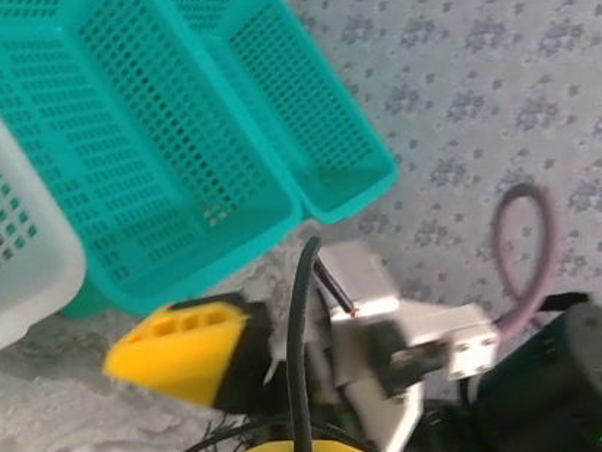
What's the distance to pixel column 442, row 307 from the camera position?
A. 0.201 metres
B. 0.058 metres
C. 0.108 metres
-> A.
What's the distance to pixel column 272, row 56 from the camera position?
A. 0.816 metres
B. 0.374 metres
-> A.
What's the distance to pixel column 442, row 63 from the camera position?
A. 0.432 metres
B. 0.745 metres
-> B.
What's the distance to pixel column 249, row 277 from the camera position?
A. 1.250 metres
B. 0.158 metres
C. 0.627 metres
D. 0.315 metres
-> C.
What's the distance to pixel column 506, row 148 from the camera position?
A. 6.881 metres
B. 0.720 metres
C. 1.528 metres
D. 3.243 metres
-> B.
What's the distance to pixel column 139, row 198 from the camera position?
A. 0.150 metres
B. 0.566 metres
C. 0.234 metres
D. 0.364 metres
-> B.
